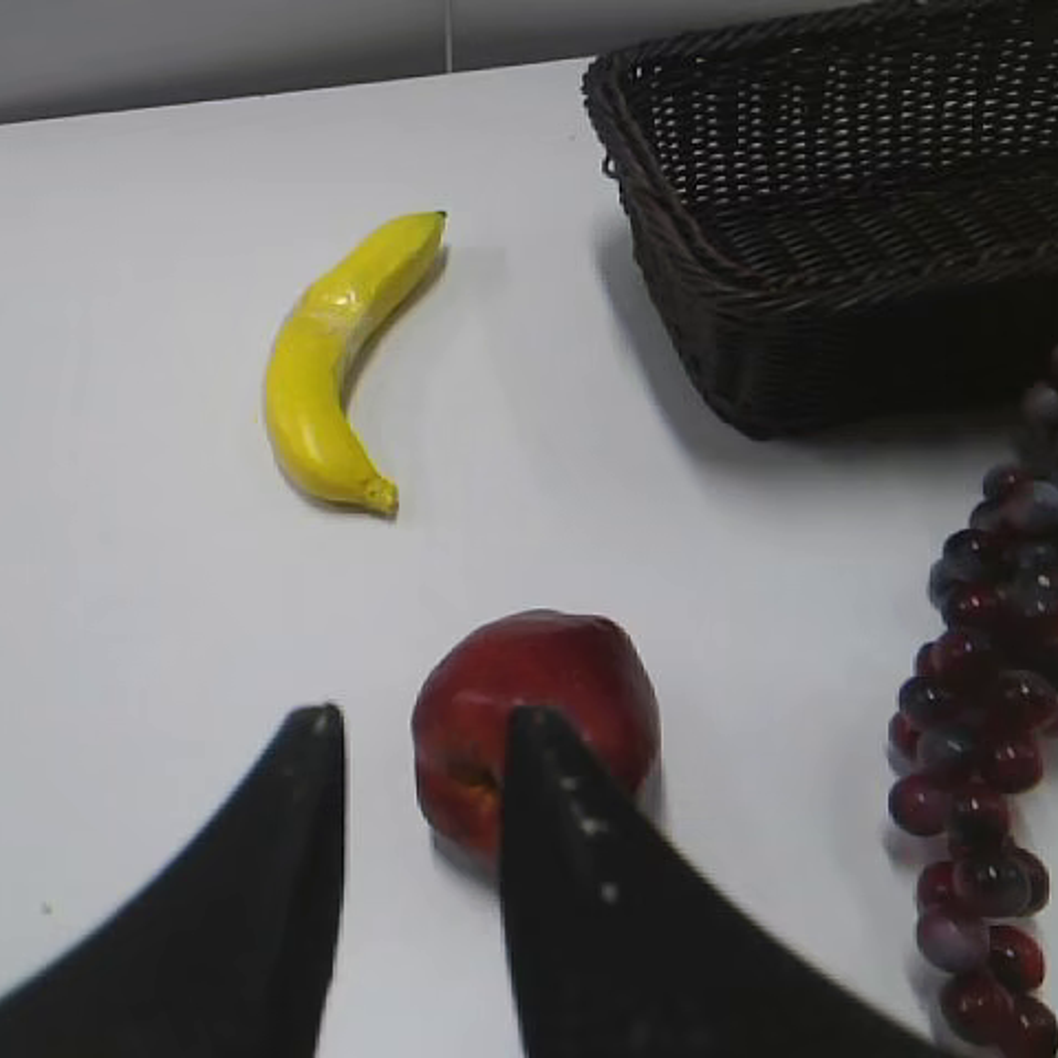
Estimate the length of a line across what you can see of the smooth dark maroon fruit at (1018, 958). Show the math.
Physical size ≈ 1.5 cm
Edge pixels: (1018, 929), (1018, 992)
Apparent size = 992 - 929 = 63 px
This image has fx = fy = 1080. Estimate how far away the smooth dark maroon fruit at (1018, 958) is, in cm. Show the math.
Distance from the camera = focal length * physical size / apparent size = 1080 * 1.5 / 63 = 25.7 cm
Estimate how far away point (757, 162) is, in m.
0.513
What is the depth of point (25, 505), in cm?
44.5
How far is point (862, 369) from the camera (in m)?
0.395
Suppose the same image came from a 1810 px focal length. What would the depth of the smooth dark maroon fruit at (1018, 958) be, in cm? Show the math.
Distance from the camera = focal length * physical size / apparent size = 1810 * 1.5 / 63 = 43.1 cm
